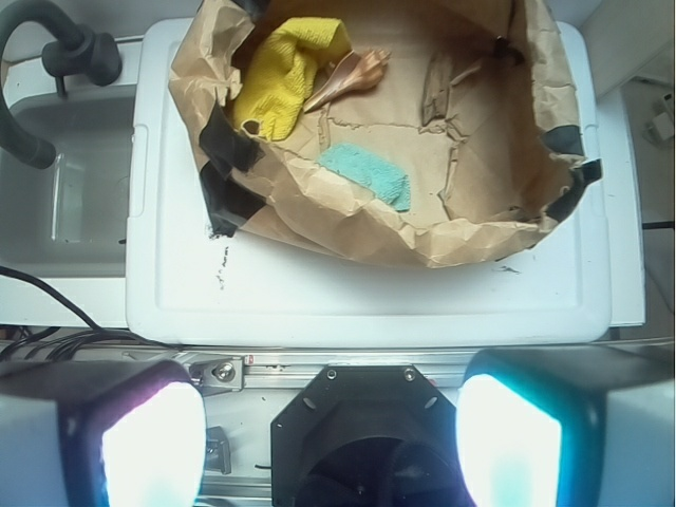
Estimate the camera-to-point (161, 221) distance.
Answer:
About 28.4cm.
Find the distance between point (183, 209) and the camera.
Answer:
About 28.5cm.
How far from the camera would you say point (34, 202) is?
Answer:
About 29.3cm.
